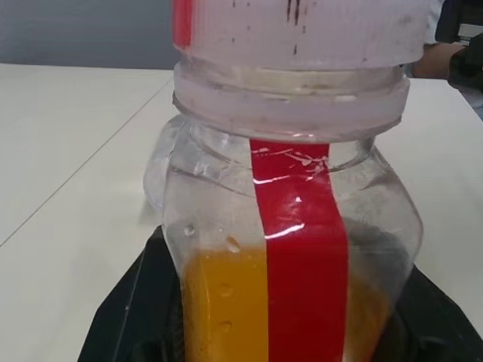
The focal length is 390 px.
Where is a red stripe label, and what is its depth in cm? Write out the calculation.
Position in the image: (303, 226)
Edge pixels: (269, 286), (348, 281)
Size in pixels = √((348 - 269)² + (286 - 281)²) = 79 px
Actual size ≈ 1.2 cm
Distance from the camera = focal length × actual size / size in pixels = 390 × 1.2 / 79 = 5.9 cm
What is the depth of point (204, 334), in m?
0.063
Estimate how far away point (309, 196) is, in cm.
6.0
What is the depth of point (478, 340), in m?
0.062
